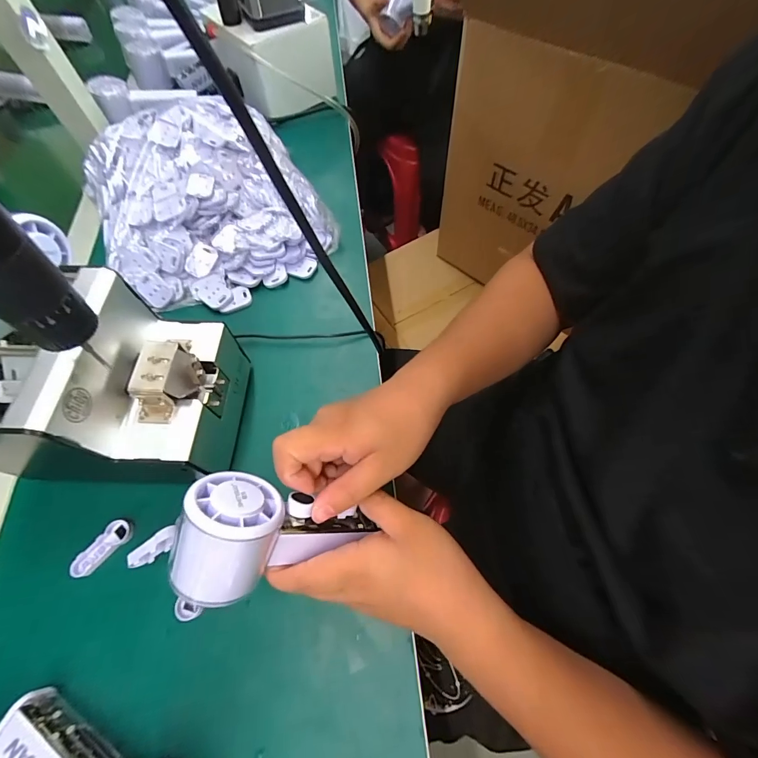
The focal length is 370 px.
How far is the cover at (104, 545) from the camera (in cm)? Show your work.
Opposite edges: (72, 578), (129, 522)
Physical span ≈ 6.7 cm
Span in the image = √((129 − 72)² + (578 − 522)²) = 80 px
Depth = focal length × physical span / span in the image = 370 × 6.7 / 80 = 31.0 cm
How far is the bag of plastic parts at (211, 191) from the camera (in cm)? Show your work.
Opposite edges: (94, 204), (325, 205)
Physical span ≈ 28.2 cm
Span in the image = √((325 − 94)² + (205 − 204)²) = 231 px
Depth = focal length × physical span / span in the image = 370 × 28.2 / 231 = 45.2 cm
